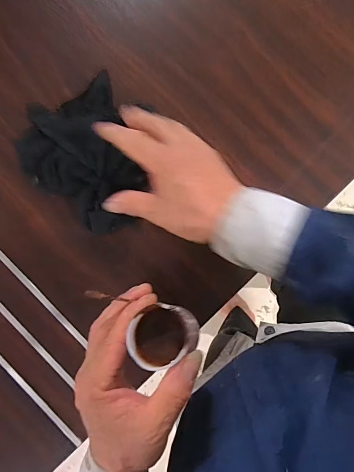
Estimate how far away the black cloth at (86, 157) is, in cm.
40.6
